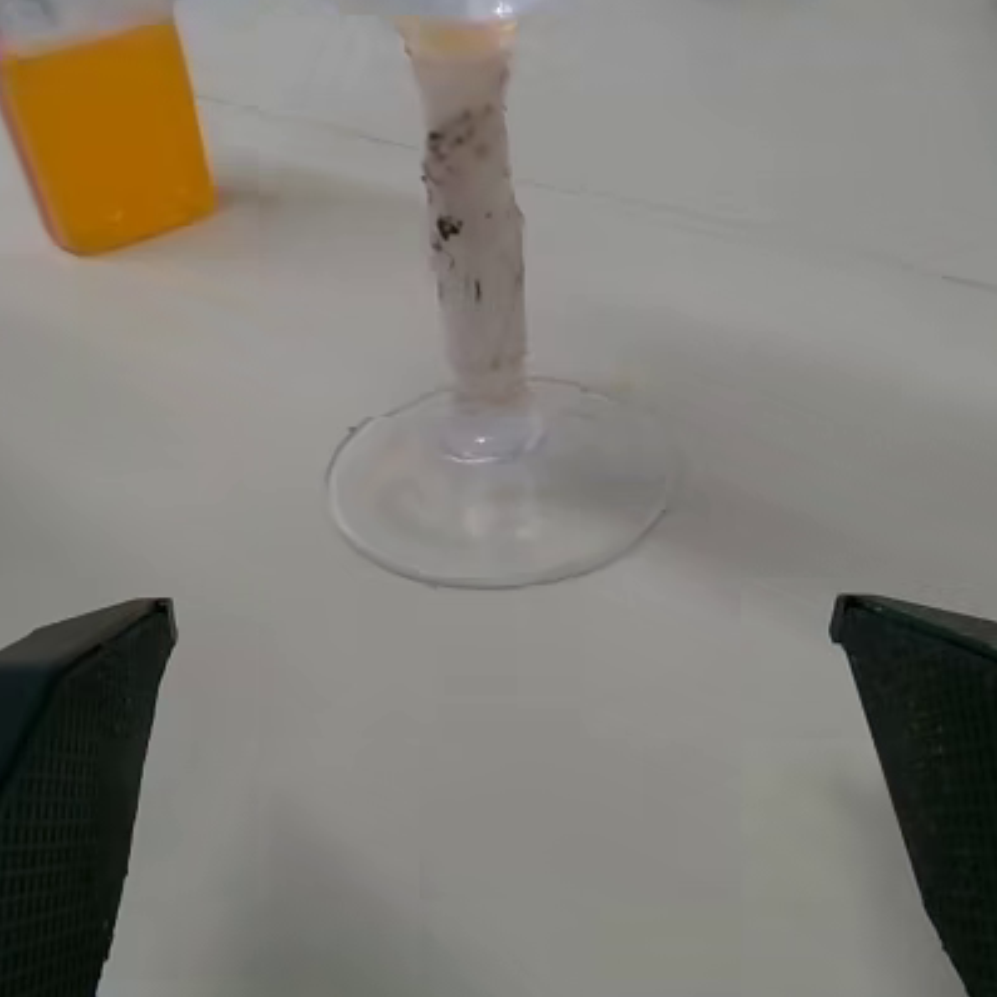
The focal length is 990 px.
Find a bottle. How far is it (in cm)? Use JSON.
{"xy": [71, 11], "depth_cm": 29.6}
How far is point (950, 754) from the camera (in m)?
0.082
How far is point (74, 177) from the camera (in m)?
0.316
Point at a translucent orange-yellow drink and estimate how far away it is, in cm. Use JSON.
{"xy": [99, 109], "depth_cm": 31.1}
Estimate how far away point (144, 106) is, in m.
0.319
